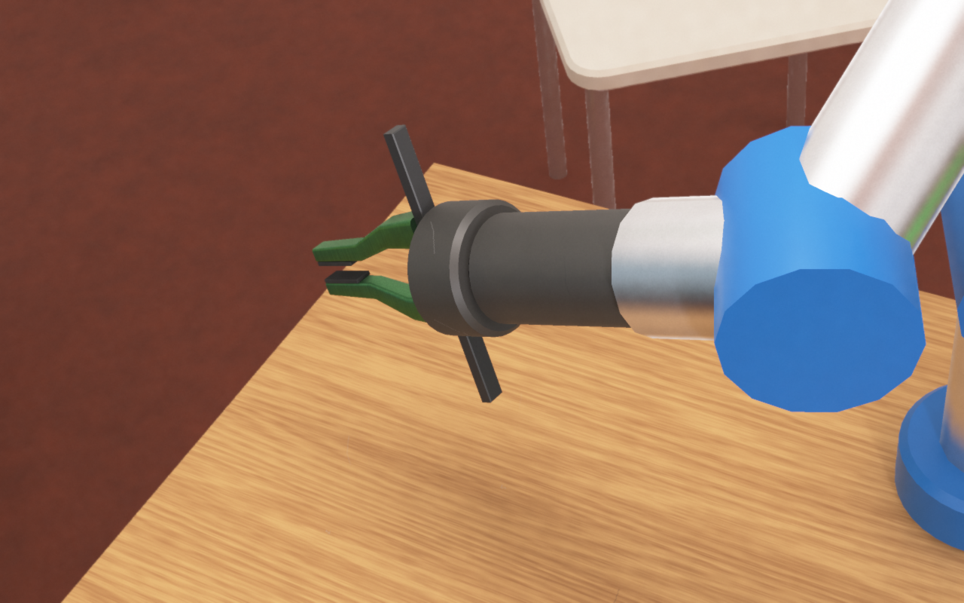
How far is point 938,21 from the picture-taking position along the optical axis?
53.4 centimetres

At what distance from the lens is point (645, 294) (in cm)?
57.9

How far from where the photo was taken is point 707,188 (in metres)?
2.37

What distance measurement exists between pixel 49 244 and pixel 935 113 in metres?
2.09

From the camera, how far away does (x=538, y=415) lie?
2.808 ft

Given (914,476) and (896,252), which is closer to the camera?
(896,252)

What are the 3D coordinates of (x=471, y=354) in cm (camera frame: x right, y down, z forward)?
(-0.5, 2.3, 69.1)

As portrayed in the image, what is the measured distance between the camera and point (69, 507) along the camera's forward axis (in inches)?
80.52

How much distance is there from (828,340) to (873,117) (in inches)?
3.07

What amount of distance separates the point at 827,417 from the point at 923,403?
6.1 centimetres

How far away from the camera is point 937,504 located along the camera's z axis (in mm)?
749

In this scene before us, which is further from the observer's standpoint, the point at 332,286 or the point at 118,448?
the point at 118,448

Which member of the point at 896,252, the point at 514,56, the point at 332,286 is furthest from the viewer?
the point at 514,56

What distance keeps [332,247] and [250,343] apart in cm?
154.7

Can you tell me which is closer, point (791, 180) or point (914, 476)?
point (791, 180)

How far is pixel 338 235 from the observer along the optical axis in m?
2.39

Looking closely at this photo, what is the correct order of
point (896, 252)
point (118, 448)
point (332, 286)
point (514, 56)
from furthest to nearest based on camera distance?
point (514, 56) → point (118, 448) → point (332, 286) → point (896, 252)

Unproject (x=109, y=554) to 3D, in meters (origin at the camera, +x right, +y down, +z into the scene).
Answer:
(-0.194, 0.132, 0.817)

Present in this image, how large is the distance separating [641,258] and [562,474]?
0.882 ft

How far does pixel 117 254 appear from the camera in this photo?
7.907 feet

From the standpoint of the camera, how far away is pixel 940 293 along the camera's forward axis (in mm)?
2159

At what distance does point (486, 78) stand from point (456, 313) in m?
2.03

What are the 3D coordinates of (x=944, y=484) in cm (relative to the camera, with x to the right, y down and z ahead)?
(22.1, 8.7, 74.9)
